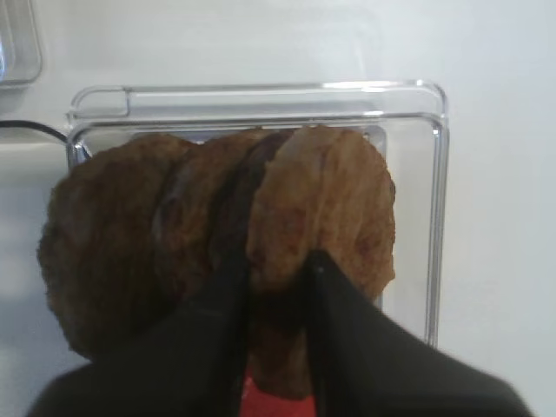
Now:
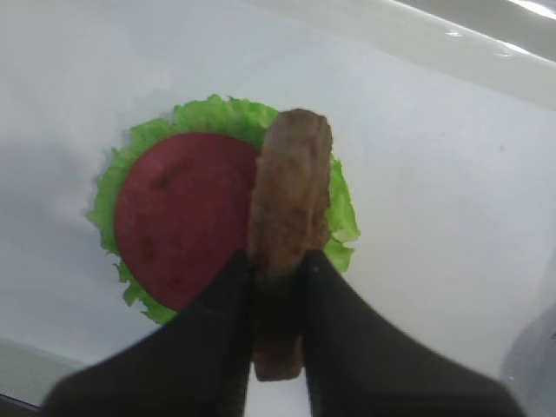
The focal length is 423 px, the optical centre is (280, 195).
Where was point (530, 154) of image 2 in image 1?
out of view
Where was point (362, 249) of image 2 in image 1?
out of view
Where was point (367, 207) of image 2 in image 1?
out of view
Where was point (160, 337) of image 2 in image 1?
on the gripper
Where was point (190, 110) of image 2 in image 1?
out of view
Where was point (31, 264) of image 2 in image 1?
out of view
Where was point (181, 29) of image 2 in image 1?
out of view
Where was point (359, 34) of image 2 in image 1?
out of view
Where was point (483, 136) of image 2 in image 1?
out of view
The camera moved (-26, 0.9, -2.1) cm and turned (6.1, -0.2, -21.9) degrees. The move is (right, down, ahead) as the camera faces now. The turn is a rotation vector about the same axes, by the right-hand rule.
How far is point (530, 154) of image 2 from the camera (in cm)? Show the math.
Match in image 1: out of view, so can't triangulate
Estimated depth ≈ 21.7 cm
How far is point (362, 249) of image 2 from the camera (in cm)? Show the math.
Match in image 1: out of view, so can't triangulate
Estimated depth ≈ 22.2 cm
